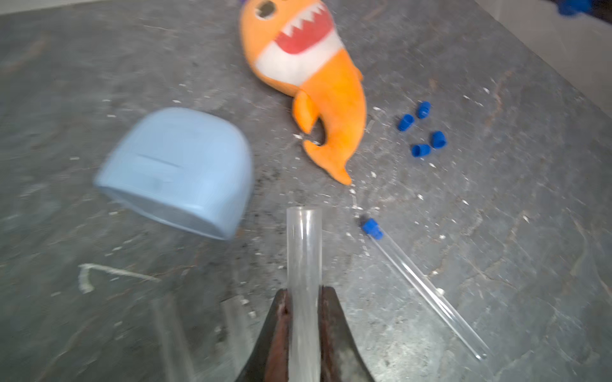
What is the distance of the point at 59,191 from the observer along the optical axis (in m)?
0.215

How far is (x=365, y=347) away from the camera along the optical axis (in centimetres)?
19.5

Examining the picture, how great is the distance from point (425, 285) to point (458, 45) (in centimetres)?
41.4

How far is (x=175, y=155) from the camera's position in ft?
0.467

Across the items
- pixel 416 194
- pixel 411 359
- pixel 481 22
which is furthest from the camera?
pixel 481 22

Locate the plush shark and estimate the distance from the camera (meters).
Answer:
(317, 83), 0.243 meters

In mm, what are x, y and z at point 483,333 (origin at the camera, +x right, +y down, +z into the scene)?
(175, 141, 212)

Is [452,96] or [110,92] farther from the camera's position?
[452,96]

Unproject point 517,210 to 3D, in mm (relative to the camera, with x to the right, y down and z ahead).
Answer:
(271, 34, 273)

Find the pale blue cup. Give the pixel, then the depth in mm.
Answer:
(178, 168), 138 mm

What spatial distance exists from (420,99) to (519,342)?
0.969 ft

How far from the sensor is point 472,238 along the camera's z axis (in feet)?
0.820

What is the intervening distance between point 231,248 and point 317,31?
0.761 ft

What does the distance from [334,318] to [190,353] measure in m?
0.174

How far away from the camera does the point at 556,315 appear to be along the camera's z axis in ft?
0.746

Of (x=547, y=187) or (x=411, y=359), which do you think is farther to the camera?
(x=547, y=187)

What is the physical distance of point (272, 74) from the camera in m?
0.242

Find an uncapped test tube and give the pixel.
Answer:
(304, 251)

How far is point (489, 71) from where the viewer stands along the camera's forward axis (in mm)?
380

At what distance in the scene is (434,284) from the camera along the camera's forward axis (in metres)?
0.224
